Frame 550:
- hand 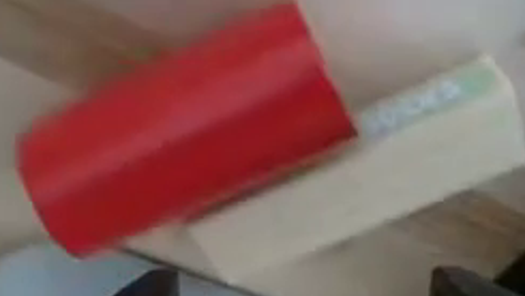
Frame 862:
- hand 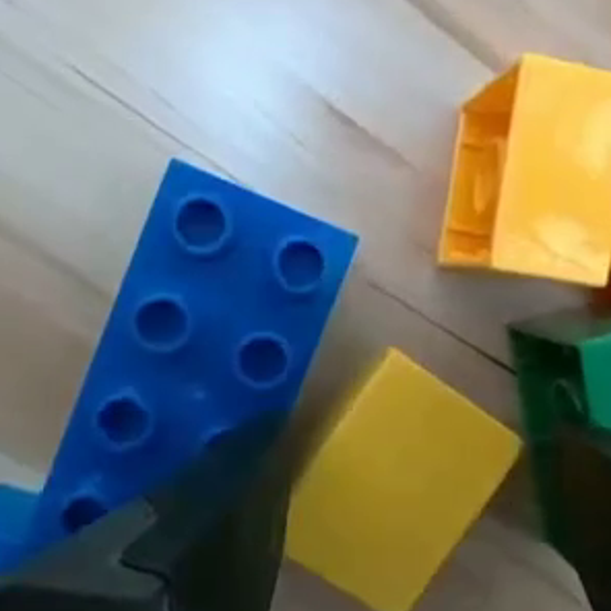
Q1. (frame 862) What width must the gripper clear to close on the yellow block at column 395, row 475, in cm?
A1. Looks like 3.0 cm.

